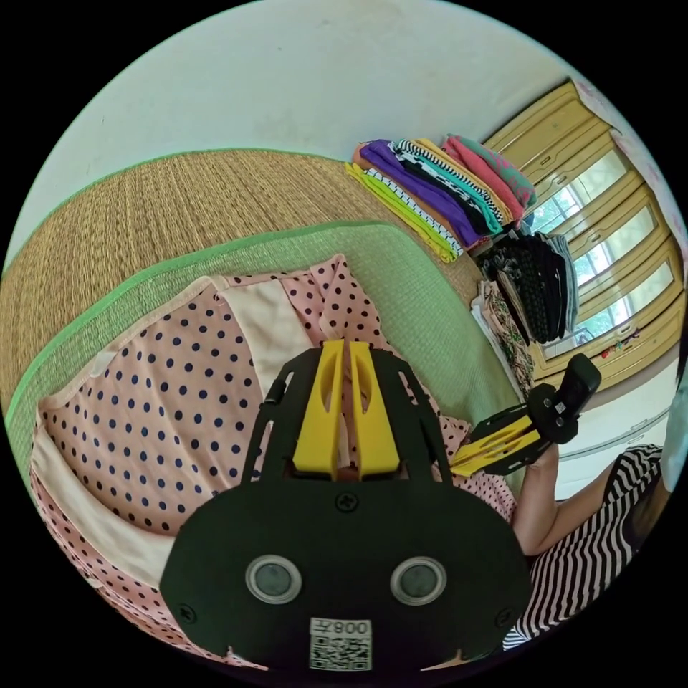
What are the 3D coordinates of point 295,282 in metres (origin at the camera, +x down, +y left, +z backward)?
(-0.063, 0.046, -0.174)

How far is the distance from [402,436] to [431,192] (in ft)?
1.671

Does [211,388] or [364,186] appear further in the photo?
[364,186]

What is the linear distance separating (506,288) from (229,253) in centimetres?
82.6

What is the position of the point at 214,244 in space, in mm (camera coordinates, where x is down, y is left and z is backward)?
(-108, 135, -163)

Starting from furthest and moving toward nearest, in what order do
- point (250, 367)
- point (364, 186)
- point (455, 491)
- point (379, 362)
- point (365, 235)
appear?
point (364, 186) > point (365, 235) > point (250, 367) > point (379, 362) > point (455, 491)

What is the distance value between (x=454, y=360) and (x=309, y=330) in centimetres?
24.1

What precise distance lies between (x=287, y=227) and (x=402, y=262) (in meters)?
0.200

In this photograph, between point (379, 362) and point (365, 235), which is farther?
point (365, 235)

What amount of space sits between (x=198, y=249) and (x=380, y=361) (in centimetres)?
20.2

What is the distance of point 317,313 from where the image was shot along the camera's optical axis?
0.182 metres

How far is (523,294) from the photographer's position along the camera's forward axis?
0.552 m

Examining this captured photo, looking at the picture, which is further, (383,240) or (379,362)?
(383,240)

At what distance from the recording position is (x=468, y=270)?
21.37 inches

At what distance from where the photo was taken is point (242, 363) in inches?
5.67

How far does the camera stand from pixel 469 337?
1.178 feet

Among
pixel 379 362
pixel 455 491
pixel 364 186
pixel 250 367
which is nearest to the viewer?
pixel 455 491

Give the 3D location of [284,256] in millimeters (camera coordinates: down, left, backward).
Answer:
(-103, 68, -201)

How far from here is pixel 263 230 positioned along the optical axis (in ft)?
0.658

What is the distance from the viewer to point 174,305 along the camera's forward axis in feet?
0.399

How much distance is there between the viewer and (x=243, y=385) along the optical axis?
0.454 feet

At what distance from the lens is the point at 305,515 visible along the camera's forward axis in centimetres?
4.3

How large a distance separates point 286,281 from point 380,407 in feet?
0.465
